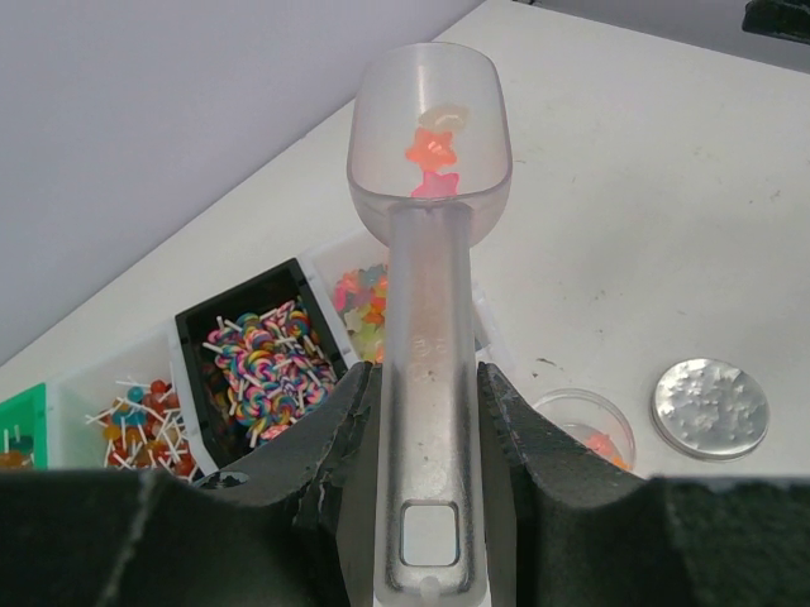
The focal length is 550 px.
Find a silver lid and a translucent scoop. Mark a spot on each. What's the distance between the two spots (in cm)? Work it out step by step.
Silver lid: pixel (709, 401), depth: about 42.4 cm
Translucent scoop: pixel (429, 163), depth: about 17.9 cm
Difference in the image plane: about 24.4 cm
Depth difference = 42.4 - 17.9 = 24.5 cm
Total distance = sqrt(difference in the image plane^2 + depth difference^2) = sqrt(24.4^2 + 24.5^2) = 34.6 cm
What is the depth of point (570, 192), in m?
0.594
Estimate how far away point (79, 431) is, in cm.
46.6
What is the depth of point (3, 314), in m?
0.573
